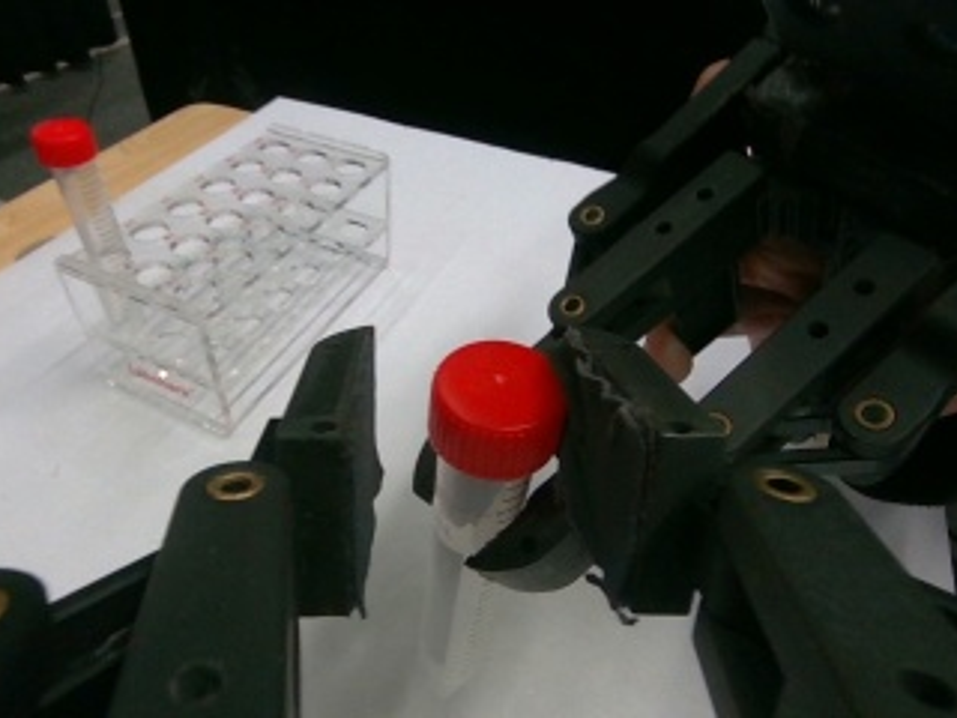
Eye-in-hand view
Operator: For a two-finger grasp, how wide is the red cap at 500,408?
Robot: The red cap at 500,408: about 2.0 centimetres.
Operator: distance from camera to the red cap at 500,408?
Robot: I'd say 9.7 centimetres.
